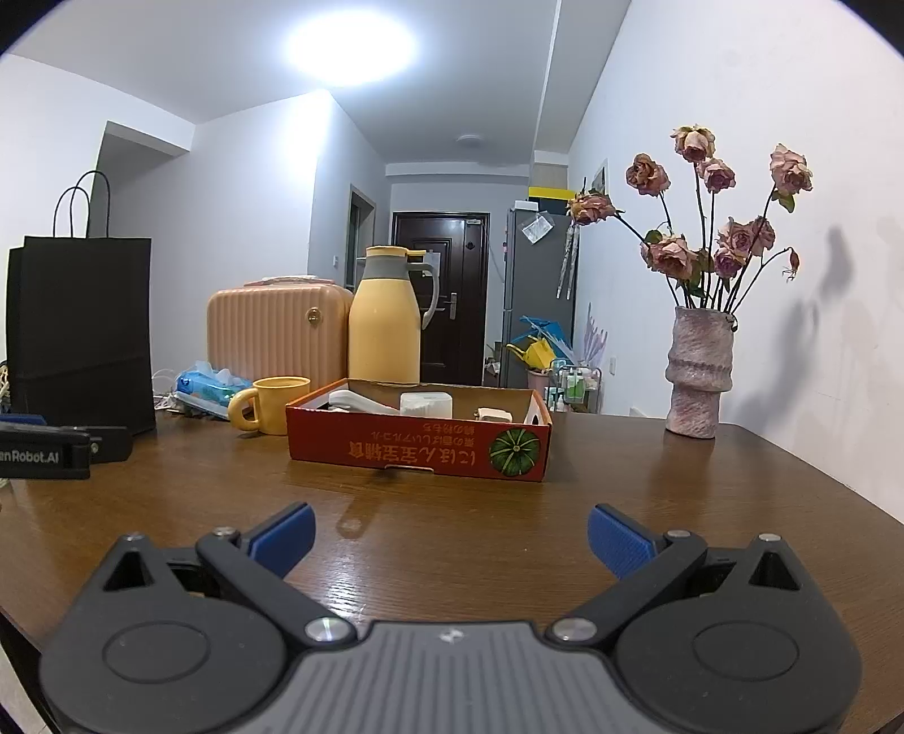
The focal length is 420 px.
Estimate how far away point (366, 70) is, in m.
2.295
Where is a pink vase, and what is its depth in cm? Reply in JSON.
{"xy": [698, 373], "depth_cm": 66.3}
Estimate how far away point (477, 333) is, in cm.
495.2
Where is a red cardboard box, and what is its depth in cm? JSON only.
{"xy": [459, 444], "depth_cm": 48.6}
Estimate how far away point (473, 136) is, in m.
3.563
